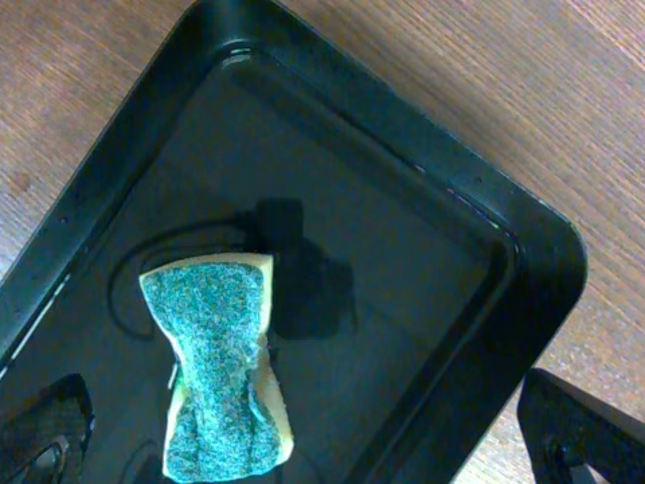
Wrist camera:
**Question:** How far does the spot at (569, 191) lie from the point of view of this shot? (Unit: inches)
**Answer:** Approx. 8.7 inches.

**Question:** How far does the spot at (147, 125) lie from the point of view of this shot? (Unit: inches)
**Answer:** Approx. 7.2 inches.

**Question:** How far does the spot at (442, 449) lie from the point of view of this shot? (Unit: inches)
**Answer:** Approx. 7.4 inches.

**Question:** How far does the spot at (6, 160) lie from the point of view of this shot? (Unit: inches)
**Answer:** Approx. 7.5 inches.

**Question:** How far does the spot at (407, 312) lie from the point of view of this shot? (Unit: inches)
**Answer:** Approx. 8.3 inches.

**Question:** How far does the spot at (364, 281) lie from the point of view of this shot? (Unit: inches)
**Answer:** Approx. 8.2 inches.

